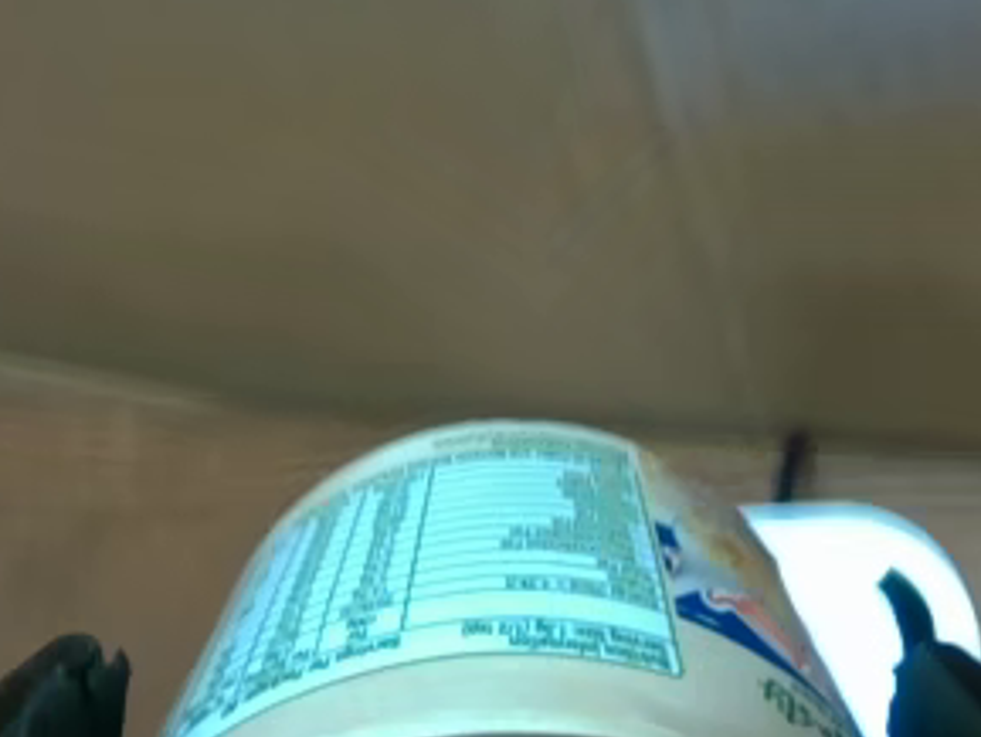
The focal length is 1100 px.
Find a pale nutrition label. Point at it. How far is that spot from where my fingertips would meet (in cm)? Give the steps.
Where the fingertips would meet: pixel (534, 700), depth ≈ 9.5 cm
Pale nutrition label: pixel (483, 555), depth ≈ 8.3 cm
Ahead = object depth − fingertip depth = 8.3 − 9.5 = -1.2 cm
Right of the fingertips ≈ -0.4 cm
Down from the fingertips ≈ -1.5 cm
Distance = √(ahead² + right² + down²) = √((-1.2)² + (-0.4)² + (-1.5)²) = 2.0 cm
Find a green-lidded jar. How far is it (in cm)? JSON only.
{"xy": [514, 721], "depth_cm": 6.7}
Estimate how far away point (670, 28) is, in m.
0.23
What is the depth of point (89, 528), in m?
0.40
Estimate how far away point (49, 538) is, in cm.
40.1
